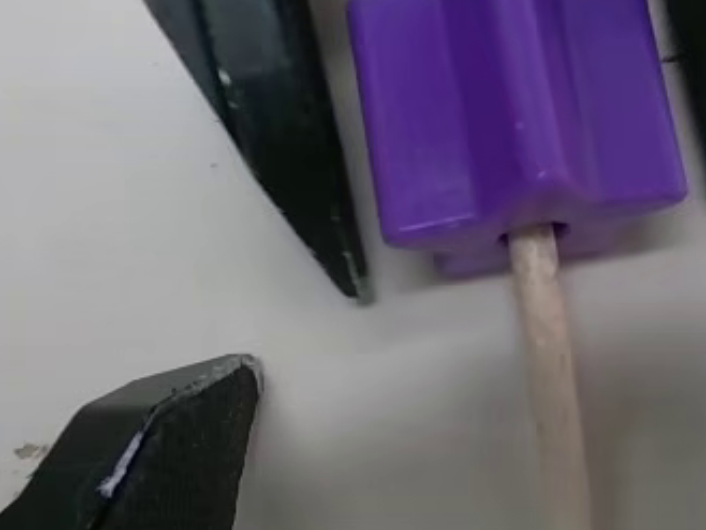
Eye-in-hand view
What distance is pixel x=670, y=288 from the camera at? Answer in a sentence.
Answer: It's 3.8 in away.
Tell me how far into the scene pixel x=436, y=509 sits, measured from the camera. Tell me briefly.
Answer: Roughly 3.7 in.
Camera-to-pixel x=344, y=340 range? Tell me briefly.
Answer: Estimated at 4.0 in.
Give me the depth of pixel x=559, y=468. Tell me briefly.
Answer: 3.6 in from the camera.
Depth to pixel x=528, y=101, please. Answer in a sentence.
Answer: That's 3.2 in.
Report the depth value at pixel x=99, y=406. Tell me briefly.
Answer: About 3.1 in.
